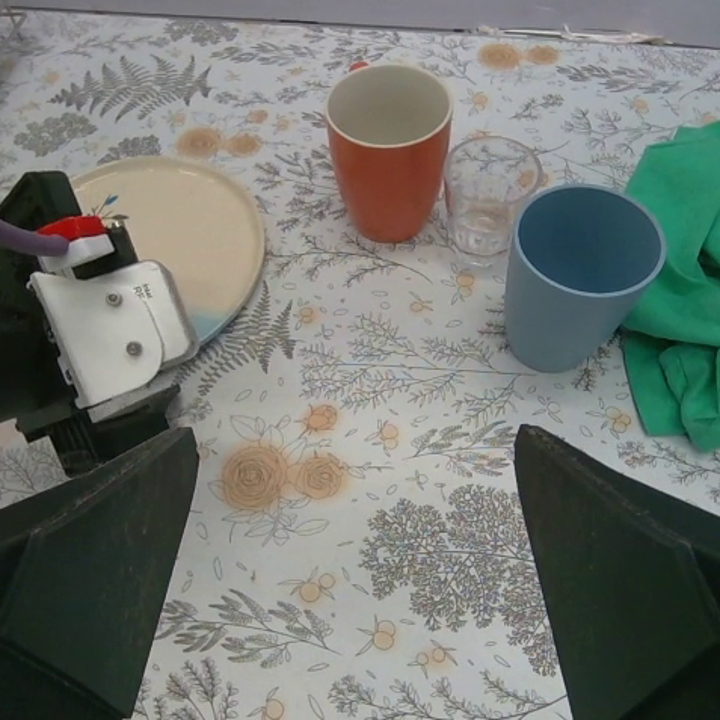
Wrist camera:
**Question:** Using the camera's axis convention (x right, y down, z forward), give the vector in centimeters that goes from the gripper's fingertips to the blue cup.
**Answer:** 13.9, -8.9, 20.6

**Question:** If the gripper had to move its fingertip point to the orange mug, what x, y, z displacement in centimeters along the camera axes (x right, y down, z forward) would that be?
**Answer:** 2.3, -19.5, 25.9

